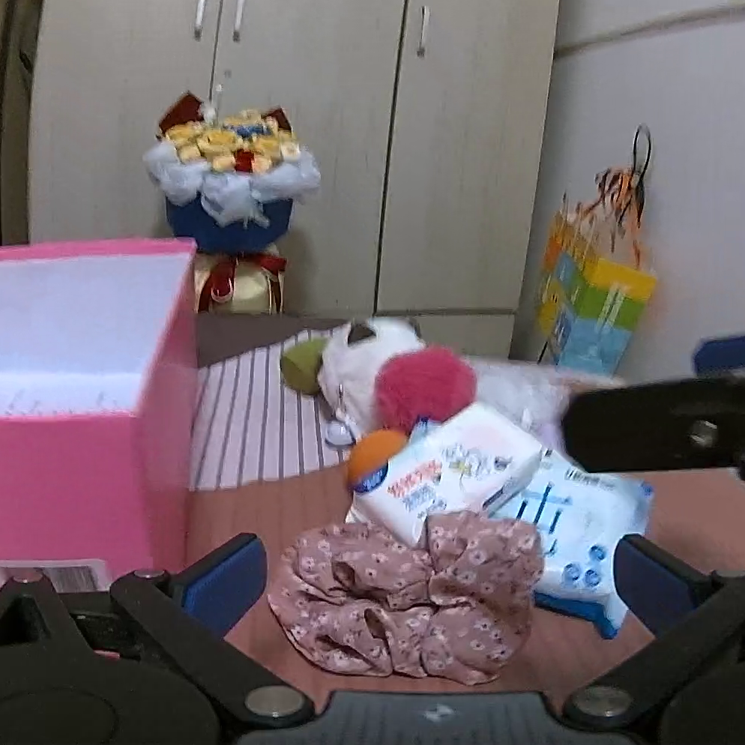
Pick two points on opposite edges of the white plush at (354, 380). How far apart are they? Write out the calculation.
True size ≈ 7.2 cm
Opposite edges: (336, 414), (389, 318)
Apparent size = √((389 - 336)² + (414 - 318)²) = 110 px
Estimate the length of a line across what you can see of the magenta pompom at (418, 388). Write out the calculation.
True size ≈ 5.8 cm
Opposite edges: (375, 403), (473, 371)
Apparent size = √((473 - 375)² + (403 - 371)²) = 103 px
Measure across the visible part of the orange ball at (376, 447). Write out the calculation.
True size ≈ 3.5 cm
Opposite edges: (347, 472), (397, 431)
Apparent size = √((397 - 347)² + (472 - 431)²) = 65 px
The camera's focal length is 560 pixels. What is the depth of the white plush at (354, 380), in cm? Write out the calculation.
Distance = focal length · true size / apparent size = 560 · 7.2 / 110 = 36.7 cm
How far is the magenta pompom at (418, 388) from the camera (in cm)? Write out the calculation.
Distance = focal length · true size / apparent size = 560 · 5.8 / 103 = 31.5 cm
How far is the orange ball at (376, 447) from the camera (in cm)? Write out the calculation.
Distance = focal length · true size / apparent size = 560 · 3.5 / 65 = 30.2 cm
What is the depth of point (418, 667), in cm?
20.1
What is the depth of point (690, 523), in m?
0.33
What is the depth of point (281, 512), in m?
0.29
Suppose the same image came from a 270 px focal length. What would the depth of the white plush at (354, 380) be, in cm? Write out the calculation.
Distance = focal length · true size / apparent size = 270 · 7.2 / 110 = 17.7 cm
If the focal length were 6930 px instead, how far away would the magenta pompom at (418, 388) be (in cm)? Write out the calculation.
Distance = focal length · true size / apparent size = 6930 · 5.8 / 103 = 390.2 cm
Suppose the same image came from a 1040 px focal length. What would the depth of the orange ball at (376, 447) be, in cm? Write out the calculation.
Distance = focal length · true size / apparent size = 1040 · 3.5 / 65 = 56.0 cm
